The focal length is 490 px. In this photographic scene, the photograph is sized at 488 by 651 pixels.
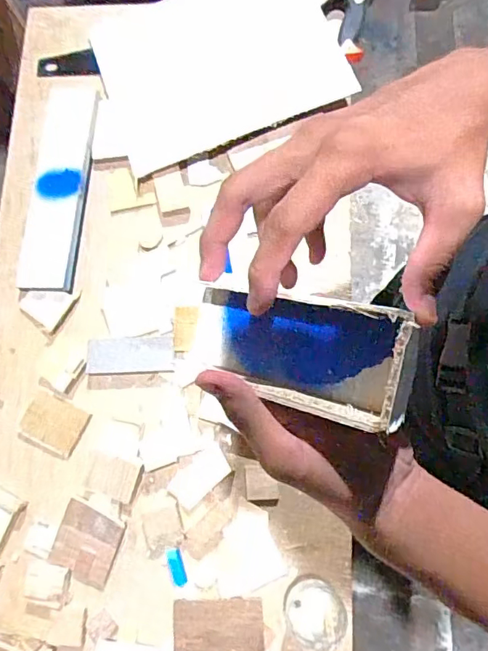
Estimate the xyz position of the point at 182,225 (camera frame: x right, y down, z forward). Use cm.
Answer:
(-8.9, -14.3, 70.7)

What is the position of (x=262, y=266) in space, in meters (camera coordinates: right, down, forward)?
(0.009, -0.029, 0.240)

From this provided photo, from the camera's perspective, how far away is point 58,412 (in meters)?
0.662

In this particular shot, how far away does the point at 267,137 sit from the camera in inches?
28.12

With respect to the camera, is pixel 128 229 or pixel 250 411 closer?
pixel 250 411

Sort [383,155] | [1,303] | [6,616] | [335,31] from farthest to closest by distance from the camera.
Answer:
[335,31], [1,303], [6,616], [383,155]

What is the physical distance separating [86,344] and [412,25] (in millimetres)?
1531

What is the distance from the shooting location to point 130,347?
67.1 cm

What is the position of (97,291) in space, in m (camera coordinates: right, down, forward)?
(-0.207, -0.048, 0.692)

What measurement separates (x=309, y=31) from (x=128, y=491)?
72.7 cm

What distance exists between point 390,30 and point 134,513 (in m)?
1.615

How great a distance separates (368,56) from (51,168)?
1.163 metres

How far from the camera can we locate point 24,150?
2.407 feet

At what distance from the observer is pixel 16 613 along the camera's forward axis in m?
0.608

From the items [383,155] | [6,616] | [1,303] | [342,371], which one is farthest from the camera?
[1,303]

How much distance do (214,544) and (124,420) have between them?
197mm

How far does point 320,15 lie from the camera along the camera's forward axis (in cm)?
75.0

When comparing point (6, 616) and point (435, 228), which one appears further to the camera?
point (6, 616)

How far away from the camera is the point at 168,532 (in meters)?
0.622

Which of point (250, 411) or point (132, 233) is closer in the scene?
point (250, 411)

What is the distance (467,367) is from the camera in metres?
0.368

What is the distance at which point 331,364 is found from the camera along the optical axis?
0.268 meters

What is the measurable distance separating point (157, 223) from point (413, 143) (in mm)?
521
